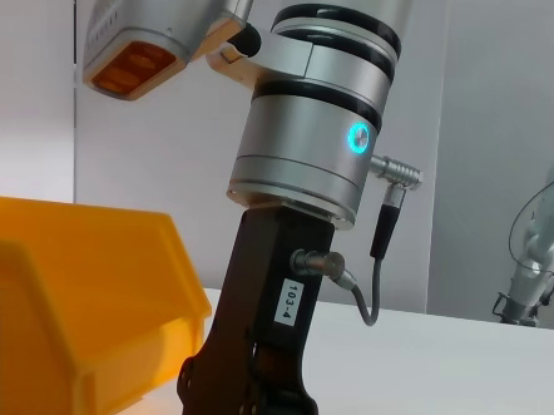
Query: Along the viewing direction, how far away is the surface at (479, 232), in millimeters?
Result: Approximately 2538mm.
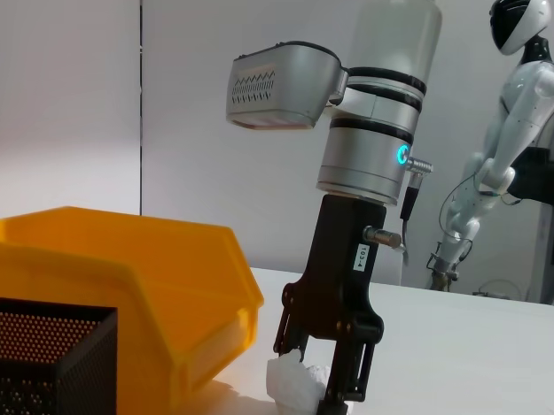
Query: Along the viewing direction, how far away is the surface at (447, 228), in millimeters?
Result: Approximately 1866mm.
